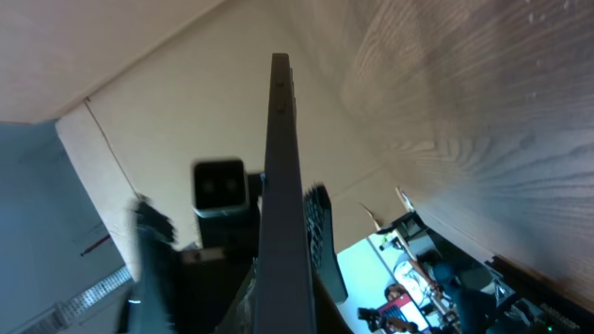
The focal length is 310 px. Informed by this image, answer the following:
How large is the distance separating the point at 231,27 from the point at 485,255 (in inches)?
32.74

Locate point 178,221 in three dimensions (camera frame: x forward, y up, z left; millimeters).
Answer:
(913, -164, 357)

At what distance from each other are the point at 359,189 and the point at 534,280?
55.9 cm

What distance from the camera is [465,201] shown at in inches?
16.78

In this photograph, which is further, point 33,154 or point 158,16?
point 33,154

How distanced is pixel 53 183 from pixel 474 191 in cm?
281.4

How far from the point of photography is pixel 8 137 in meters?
2.201

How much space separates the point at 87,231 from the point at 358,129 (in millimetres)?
2371

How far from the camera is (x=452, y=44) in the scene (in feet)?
0.750

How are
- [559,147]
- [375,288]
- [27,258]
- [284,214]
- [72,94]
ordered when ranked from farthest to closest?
[375,288] → [27,258] → [72,94] → [559,147] → [284,214]

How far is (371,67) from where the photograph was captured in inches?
16.24

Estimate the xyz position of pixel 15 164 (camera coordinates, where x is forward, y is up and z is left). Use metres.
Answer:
(2.213, 0.021, 2.086)

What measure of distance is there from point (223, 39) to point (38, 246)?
233.6cm

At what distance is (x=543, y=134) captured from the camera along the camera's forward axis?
204mm

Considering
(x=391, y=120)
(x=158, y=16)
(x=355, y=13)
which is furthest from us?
(x=158, y=16)

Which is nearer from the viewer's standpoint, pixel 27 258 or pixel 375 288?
pixel 27 258

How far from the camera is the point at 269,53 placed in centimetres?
87.6

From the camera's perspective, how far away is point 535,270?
35.8cm

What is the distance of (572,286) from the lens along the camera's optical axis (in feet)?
0.985

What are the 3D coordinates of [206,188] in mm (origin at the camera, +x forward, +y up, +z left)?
(232, -17, 69)

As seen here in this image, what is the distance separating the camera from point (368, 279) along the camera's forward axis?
3855 millimetres

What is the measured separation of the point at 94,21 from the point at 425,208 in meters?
0.843

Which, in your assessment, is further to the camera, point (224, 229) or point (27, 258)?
point (27, 258)
